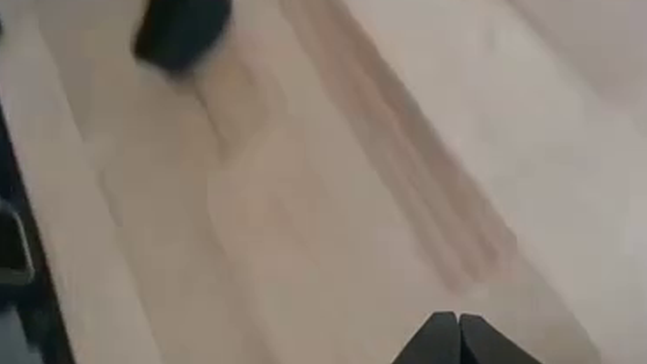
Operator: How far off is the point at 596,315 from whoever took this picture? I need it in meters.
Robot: I'd say 0.148 meters.
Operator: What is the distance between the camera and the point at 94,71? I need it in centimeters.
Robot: Approximately 31.0 centimeters.
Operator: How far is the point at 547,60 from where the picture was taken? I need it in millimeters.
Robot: It's about 177 millimeters away.
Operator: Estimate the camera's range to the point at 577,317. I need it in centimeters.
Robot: 15.0 centimeters, roughly.
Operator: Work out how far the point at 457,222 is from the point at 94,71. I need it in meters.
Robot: Around 0.214 meters, point to point.
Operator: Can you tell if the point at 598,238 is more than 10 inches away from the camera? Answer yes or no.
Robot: no
